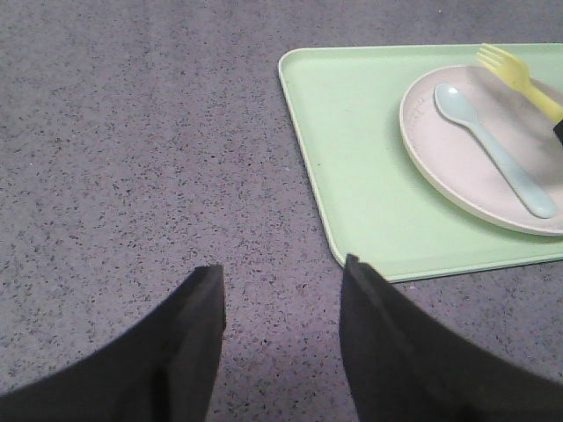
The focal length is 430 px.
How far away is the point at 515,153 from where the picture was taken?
393mm

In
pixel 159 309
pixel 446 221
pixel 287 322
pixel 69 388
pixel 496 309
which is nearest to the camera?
pixel 69 388

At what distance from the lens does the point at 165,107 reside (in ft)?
1.284

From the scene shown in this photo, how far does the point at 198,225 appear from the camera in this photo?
0.319 metres

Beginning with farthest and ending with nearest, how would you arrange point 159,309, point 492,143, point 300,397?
point 492,143
point 300,397
point 159,309

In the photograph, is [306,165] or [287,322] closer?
[287,322]

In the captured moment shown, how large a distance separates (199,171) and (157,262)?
0.086 meters

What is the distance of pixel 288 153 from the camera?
14.70 inches

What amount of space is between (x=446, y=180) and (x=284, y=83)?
0.564 feet

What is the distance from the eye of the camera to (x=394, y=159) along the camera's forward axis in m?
0.379

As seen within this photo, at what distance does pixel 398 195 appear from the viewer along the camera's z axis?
1.163 feet

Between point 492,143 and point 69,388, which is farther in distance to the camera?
point 492,143

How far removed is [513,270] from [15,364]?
337 mm

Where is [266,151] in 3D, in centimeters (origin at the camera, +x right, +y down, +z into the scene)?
(-1.4, -3.4, 37.1)

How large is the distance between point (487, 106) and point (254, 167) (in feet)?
0.804

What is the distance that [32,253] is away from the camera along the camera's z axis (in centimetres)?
29.1

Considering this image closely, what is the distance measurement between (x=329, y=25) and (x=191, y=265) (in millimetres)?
341

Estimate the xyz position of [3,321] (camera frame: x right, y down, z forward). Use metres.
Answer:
(-0.168, 0.079, 0.262)

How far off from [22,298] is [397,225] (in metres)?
0.263

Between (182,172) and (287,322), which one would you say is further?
(182,172)

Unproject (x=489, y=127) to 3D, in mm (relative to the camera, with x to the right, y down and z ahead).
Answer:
(196, -60, 411)

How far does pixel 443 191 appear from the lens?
334 mm

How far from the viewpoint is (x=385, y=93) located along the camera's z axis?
17.07 inches
